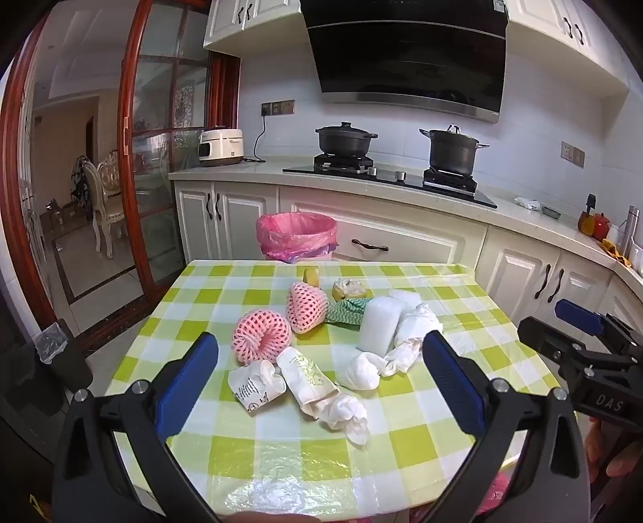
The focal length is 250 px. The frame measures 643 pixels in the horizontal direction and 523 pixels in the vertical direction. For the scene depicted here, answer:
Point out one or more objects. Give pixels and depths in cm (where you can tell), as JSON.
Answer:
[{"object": "pink bag", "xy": [297, 235], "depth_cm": 65.7}, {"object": "glass sliding door", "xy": [161, 161]}, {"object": "green checked cloth", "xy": [422, 435], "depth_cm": 25.1}, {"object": "white foam block", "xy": [380, 328], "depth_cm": 36.8}, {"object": "kitchen counter", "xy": [257, 169]}, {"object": "rice cooker", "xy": [221, 147], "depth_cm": 123.2}]

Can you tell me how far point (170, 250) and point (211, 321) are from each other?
1355mm

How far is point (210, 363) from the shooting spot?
103mm

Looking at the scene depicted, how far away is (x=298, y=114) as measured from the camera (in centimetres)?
130.6

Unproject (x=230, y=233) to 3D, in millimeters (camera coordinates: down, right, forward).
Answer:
(-150, -427, 1127)

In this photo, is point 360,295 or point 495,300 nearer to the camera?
point 360,295

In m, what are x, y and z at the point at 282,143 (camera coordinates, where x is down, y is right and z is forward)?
(-0.770, -0.239, 1.430)

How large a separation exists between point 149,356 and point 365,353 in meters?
0.361

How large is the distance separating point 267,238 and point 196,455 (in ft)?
1.866

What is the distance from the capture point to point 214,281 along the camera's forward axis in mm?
564

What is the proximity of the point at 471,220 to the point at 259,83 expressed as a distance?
1.542 metres

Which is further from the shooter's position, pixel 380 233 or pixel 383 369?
pixel 380 233

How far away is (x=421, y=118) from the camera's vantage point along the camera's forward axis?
103.0 cm

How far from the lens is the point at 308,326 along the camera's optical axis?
40.6 cm

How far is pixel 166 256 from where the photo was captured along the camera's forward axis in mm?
1469

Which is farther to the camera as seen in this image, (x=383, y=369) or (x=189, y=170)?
(x=189, y=170)

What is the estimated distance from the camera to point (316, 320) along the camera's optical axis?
41.8cm

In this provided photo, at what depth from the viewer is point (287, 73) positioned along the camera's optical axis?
47.57 inches
